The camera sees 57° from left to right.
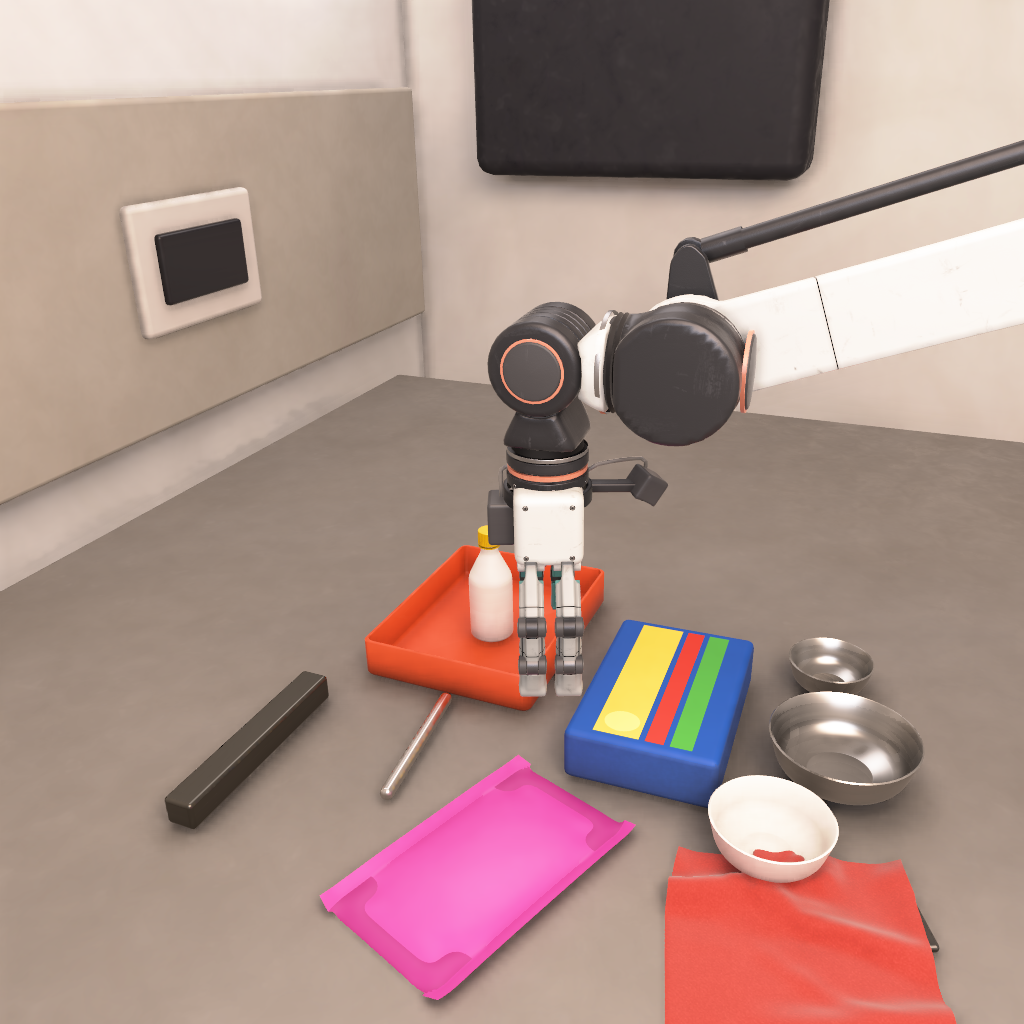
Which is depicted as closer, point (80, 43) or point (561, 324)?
point (561, 324)

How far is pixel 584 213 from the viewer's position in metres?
2.386

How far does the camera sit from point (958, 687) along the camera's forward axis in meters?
1.126

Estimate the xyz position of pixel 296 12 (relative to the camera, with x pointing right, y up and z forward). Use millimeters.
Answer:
(-454, 1053, 2001)

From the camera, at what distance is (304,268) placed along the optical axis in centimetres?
201.9

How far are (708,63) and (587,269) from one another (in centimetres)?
58.7

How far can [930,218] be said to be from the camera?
6.835ft

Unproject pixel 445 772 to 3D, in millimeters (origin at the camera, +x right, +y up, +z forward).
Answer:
(-71, -277, 1008)

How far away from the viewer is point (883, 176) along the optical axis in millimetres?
2088

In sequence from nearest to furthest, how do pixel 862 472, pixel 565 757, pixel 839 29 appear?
pixel 565 757
pixel 862 472
pixel 839 29

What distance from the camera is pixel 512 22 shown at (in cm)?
212.8

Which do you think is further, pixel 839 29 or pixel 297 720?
pixel 839 29

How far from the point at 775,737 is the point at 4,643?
0.988 metres

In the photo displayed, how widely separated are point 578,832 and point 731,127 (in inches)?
64.63

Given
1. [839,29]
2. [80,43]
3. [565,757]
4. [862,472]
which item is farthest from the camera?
[839,29]

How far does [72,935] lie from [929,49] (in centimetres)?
214.4

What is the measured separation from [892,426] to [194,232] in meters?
1.626

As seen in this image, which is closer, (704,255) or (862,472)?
(704,255)

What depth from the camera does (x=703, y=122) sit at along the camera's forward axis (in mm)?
2051

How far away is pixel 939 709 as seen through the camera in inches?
42.86

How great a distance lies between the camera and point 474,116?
240.1 cm

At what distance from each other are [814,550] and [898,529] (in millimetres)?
167

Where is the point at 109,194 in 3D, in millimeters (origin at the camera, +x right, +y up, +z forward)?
(-644, 508, 1519)
